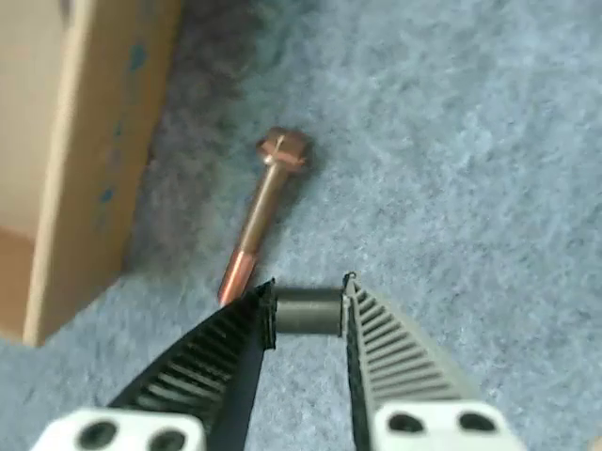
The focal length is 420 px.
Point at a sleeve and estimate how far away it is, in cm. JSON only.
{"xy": [308, 315], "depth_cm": 11.5}
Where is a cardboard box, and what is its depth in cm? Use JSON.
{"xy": [86, 141], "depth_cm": 12.0}
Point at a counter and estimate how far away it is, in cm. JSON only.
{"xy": [470, 141], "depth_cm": 14.5}
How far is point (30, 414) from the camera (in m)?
0.217
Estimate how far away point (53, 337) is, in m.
0.199
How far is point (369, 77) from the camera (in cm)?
14.4
